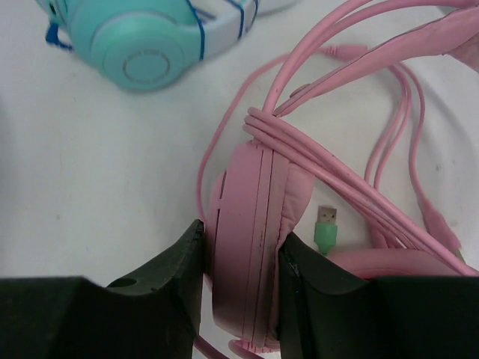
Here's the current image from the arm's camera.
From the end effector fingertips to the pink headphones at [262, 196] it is 4 centimetres.
